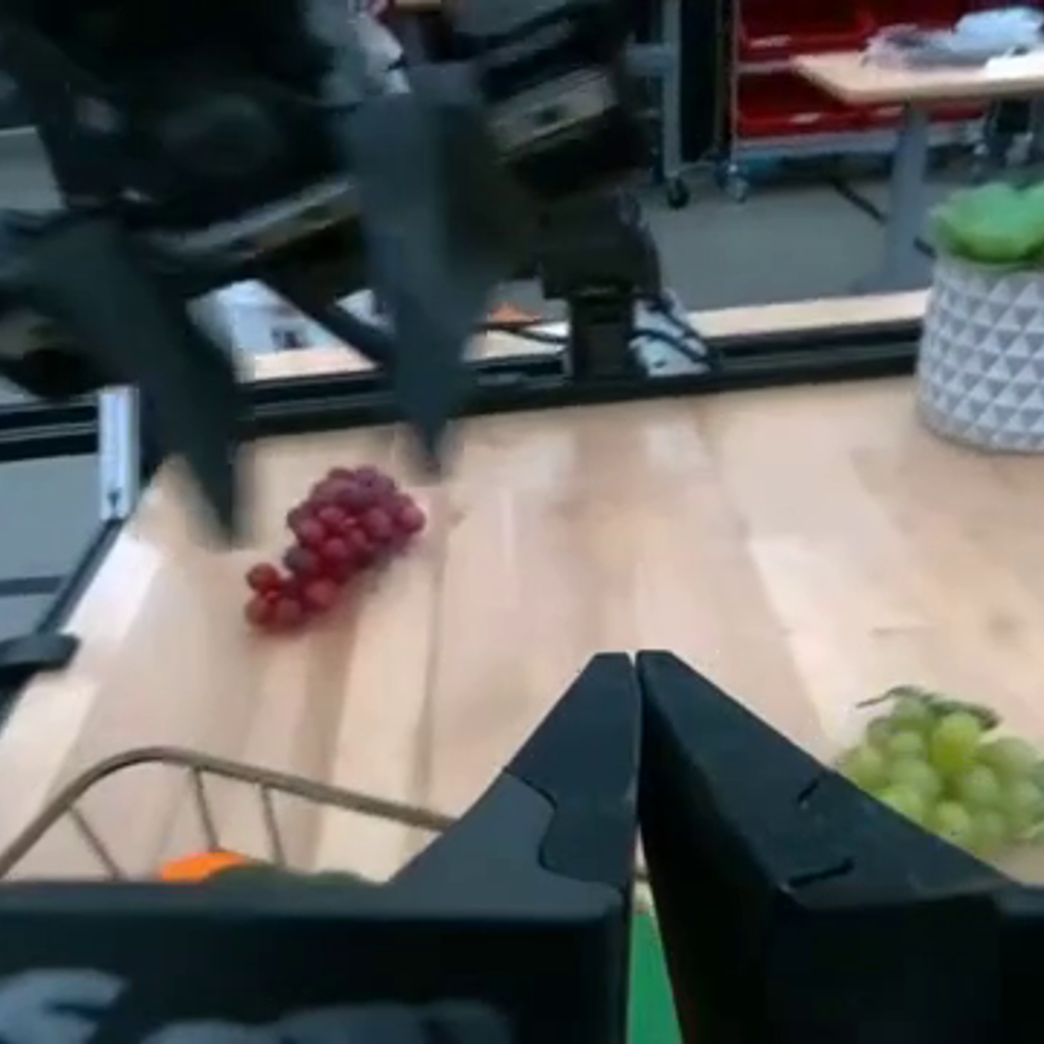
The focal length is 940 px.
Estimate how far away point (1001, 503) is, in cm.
59.3
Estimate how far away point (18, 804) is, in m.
0.446
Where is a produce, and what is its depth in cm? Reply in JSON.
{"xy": [961, 778], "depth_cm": 36.2}
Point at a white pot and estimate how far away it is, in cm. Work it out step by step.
Pixel: (1028, 332)
Opposite edges: (1033, 451), (1035, 271)
Size in pixels = √((1035 - 1033)² + (451 - 271)²) = 180 px
Physical size ≈ 12.2 cm
Distance from the camera = focal length · physical size / size in pixels = 940 · 12.2 / 180 = 63.7 cm
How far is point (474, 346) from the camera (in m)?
0.216
